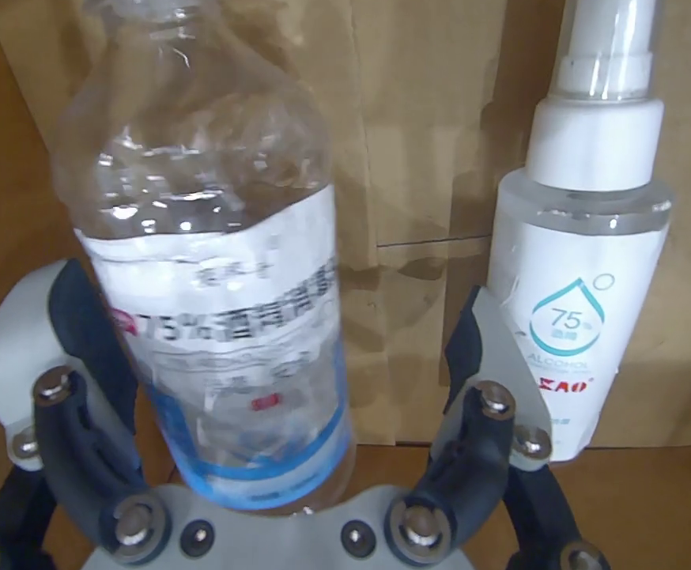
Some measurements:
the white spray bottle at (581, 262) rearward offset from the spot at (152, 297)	22 millimeters
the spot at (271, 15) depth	98 millimeters
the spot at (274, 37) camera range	101 millimeters
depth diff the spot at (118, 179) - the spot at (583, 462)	-119 millimeters
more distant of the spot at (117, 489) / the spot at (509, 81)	the spot at (509, 81)
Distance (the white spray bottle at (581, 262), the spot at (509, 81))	52 millimeters
